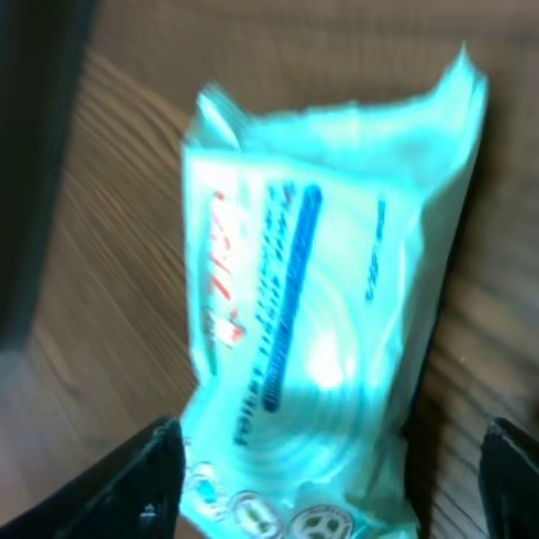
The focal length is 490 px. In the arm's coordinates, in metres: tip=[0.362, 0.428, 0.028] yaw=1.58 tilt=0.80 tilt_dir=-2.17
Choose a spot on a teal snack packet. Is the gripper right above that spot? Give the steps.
Teal snack packet: pixel (325, 187)
Spot straight below the gripper: (367, 427)
Gap right in the image ≈ -0.009 m
Gap up in the image ≈ 0.051 m
Image right, in the arm's axes = (cos(yaw), sin(yaw)) = (cos(1.58), sin(1.58)) = (-0.009, 1.000)
Image up, in the arm's axes = (-sin(yaw), cos(yaw)) = (-1.000, -0.009)
Move = gap right × image right + gap up × image up = -0.009 × (-0.009, 1.000) + 0.051 × (-1.000, -0.009) = (-0.051, -0.009) m
New position = tip + move = (0.362, 0.428) + (-0.051, -0.009) = (0.311, 0.419) m
Distance to move = √((-0.051)² + (-0.009)²) = 0.052 m
Lined up (within 0.02 m)? 0.052 ≥ 0.02, so no
